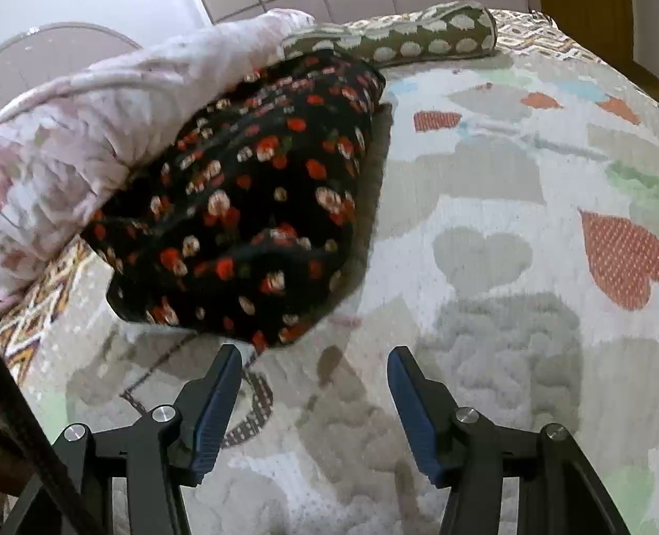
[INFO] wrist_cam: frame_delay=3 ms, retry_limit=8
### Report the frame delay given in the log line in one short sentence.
The frame delay is 3 ms.

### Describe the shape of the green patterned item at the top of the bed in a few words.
Long and roughly cylindrical

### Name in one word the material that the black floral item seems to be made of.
Fabric

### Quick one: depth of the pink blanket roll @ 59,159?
383 mm.

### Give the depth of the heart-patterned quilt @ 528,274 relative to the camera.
181 mm.

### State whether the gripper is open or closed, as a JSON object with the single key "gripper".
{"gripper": "open"}

